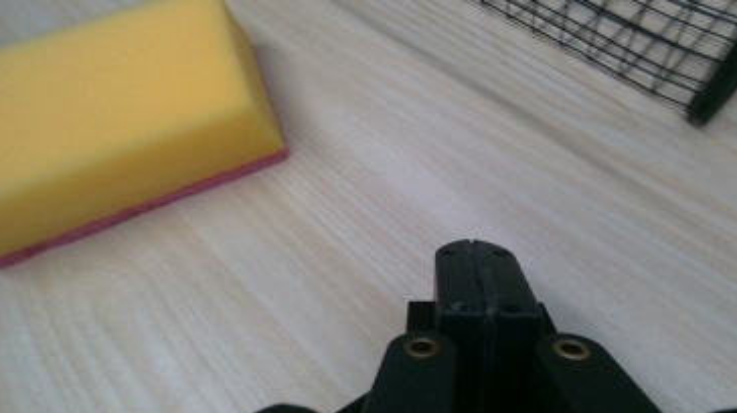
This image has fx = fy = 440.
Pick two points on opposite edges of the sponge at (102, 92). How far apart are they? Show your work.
Physical size ~ 6.9 cm
Edge pixels: (79, 27), (143, 209)
Size in the image = sqrt((143 - 79)**2 + (209 - 27)**2) = 193 px
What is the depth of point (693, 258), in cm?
13.2
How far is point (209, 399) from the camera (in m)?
0.13
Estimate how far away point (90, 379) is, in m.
0.13
